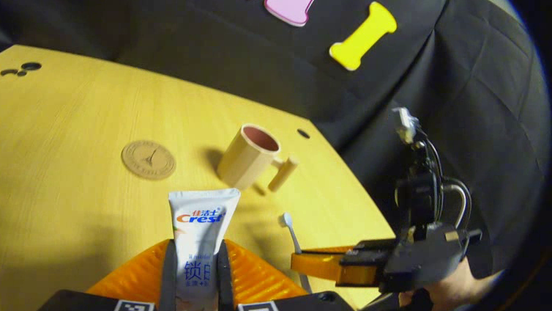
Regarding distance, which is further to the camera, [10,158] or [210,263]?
[10,158]

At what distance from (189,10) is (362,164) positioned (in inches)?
39.67

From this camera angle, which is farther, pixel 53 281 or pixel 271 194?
pixel 271 194

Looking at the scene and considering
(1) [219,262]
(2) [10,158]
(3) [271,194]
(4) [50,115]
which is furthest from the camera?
(3) [271,194]

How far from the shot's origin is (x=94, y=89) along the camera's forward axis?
0.368m

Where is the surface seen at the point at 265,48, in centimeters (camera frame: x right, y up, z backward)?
(-1.2, 35.4, -63.5)

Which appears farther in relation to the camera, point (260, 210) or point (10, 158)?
point (260, 210)

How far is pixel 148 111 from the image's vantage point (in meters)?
0.425

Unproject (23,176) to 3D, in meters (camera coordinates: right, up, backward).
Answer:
(-0.304, -0.039, -0.164)

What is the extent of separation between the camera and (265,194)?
0.441m

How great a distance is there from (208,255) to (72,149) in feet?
0.960

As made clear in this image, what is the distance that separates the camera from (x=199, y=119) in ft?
1.689

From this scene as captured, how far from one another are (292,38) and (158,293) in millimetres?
729

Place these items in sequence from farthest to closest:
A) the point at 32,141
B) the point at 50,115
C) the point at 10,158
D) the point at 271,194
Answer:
the point at 271,194, the point at 50,115, the point at 32,141, the point at 10,158

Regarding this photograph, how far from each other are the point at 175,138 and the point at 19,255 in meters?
0.352

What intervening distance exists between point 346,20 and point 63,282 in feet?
3.019

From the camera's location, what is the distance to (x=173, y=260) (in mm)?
105

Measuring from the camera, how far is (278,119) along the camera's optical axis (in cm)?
79.2

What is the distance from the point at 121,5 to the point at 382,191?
130.9cm

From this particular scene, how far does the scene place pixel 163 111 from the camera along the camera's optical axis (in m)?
0.459

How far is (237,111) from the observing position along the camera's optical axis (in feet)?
2.185

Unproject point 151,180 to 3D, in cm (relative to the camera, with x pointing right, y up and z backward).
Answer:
(-18.0, -4.4, -30.9)

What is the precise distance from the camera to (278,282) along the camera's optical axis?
0.321 feet
